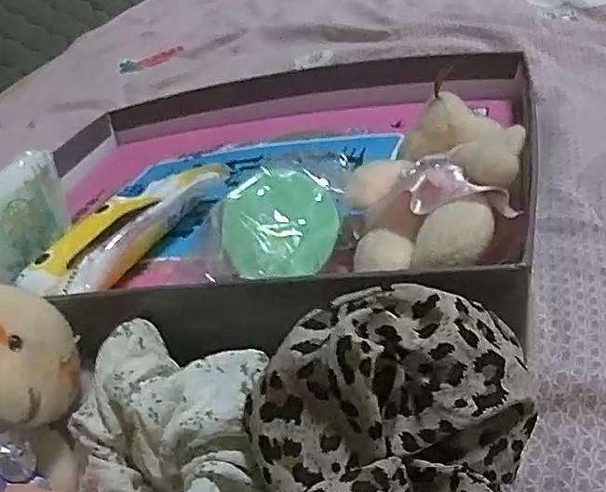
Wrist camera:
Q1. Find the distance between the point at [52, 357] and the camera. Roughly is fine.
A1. 7 in

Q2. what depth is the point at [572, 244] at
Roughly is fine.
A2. 8 in

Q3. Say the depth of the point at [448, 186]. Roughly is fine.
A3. 7 in

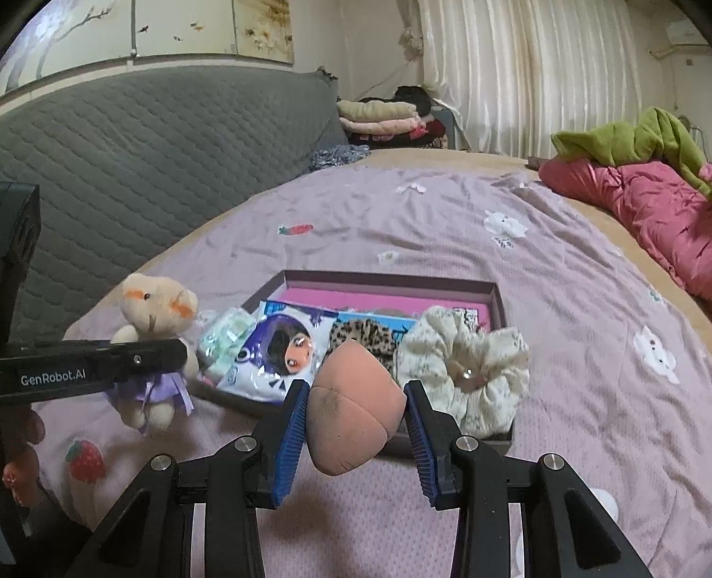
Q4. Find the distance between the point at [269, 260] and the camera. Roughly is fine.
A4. 20 in

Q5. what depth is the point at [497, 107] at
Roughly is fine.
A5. 81 in

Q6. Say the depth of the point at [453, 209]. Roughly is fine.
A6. 24 in

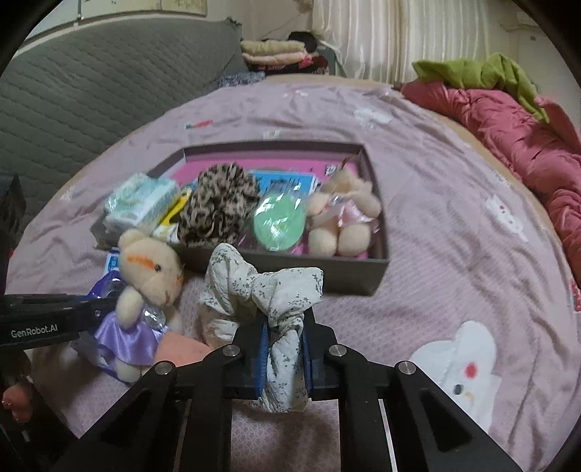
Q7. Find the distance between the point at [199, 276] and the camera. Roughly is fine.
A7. 7 in

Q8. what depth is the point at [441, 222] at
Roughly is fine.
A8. 8 in

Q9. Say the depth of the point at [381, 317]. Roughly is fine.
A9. 6 in

